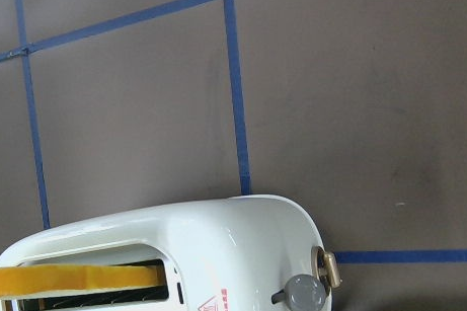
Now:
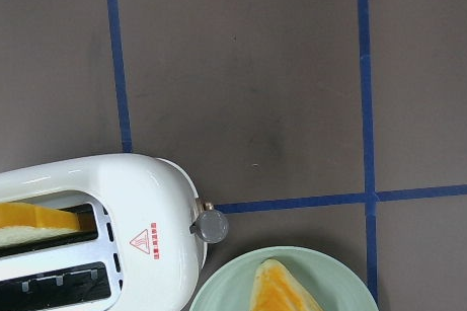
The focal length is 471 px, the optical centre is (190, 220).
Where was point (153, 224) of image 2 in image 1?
[224, 290]
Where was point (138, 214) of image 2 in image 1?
[207, 277]
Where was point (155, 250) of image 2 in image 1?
out of view
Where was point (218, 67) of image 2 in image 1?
[353, 85]
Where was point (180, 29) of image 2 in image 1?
[307, 45]
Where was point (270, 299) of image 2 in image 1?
out of view
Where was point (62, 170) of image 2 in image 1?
[133, 222]
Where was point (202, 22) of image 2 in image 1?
[333, 34]
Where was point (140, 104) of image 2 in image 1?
[260, 134]
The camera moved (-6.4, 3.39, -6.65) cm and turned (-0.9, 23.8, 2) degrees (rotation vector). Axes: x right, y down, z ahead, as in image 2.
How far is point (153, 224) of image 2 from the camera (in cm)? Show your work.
In image 1: (224, 290)
Lens distortion: small
With the camera's turn undone = (224, 290) rotated by (0.9, -23.8, -2) degrees = (24, 288)
Parallax in x = 24 - 153 = -129 px
Pixels from centre = 24 - 190 = -166 px
Depth = (focal length · move right - pixels from centre · move ahead) / parallax = (471 · (-6.4) - (-166) · (-6.65)) / (-129) = (-3014.4 - 1103.9) / (-129) = -4118.3 / (-129) = 31.9 cm
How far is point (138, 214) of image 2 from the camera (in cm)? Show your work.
In image 1: (207, 277)
Lens distortion: small
With the camera's turn undone = (207, 277) rotated by (0.9, -23.8, -2) degrees = (5, 276)
Parallax in x = 5 - 138 = -133 px
Pixels from centre = 5 - 190 = -185 px
Depth = (focal length · move right - pixels from centre · move ahead) / parallax = (471 · (-6.4) - (-185) · (-6.65)) / (-133) = (-3014.4 - 1230.25) / (-133) = -4244.65 / (-133) = 31.9 cm
